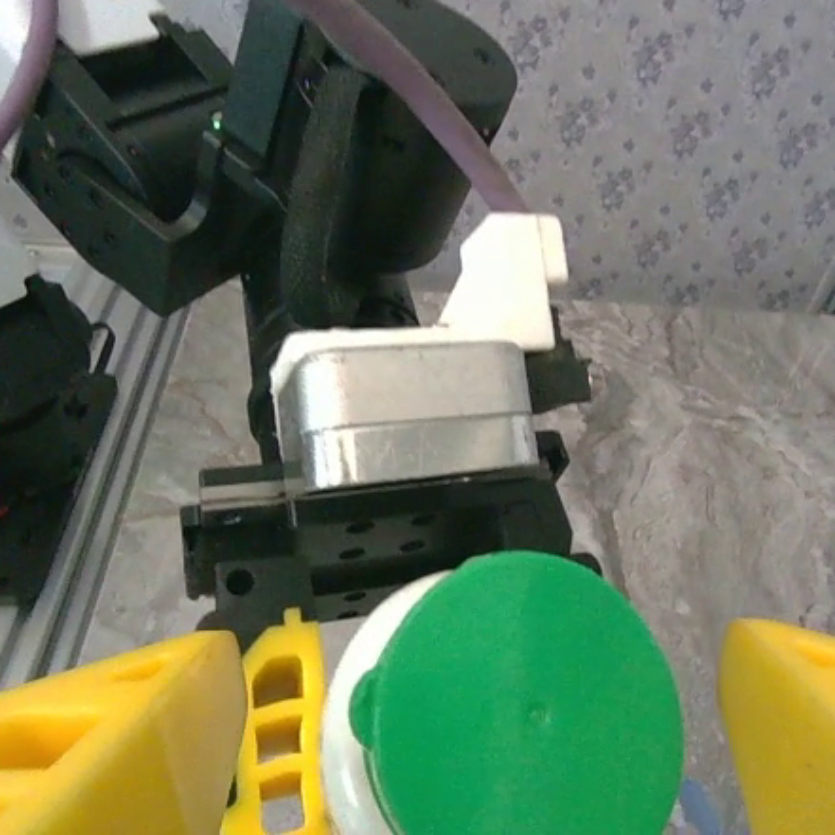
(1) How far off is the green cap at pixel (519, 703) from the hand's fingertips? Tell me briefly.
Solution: The green cap at pixel (519, 703) sits 0.007 metres from the gripper's fingertips.
